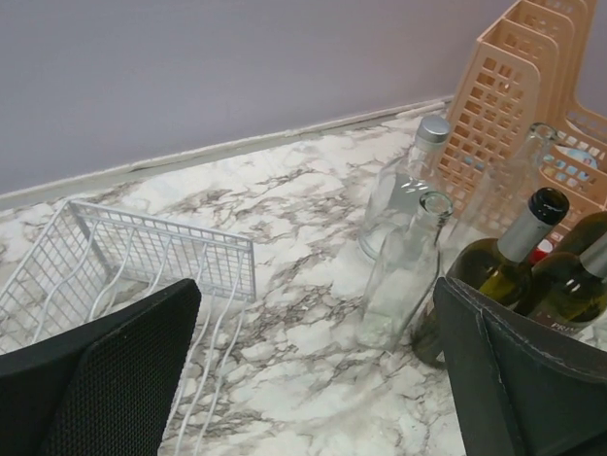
Range to point (69, 279)?
1) 6.9 cm
2) 13.9 cm
3) 28.0 cm
4) 56.6 cm
4
Please tell me the depth of point (172, 271) as seen from the camera.
1) 38.3 cm
2) 25.1 cm
3) 89.4 cm
4) 58.5 cm
4
Give me the difference in range between point (101, 46) and point (598, 427), the first being farther.
1) 48.8 cm
2) 31.1 cm
1
Depth reading at point (527, 230)?
1) 32.6 cm
2) 15.7 cm
1
what's the real distance point (66, 67) to point (172, 271)
1) 28.8 cm
2) 16.3 cm
1
Point (62, 347) and point (66, 67): which is further from the camera?
1) point (62, 347)
2) point (66, 67)
2
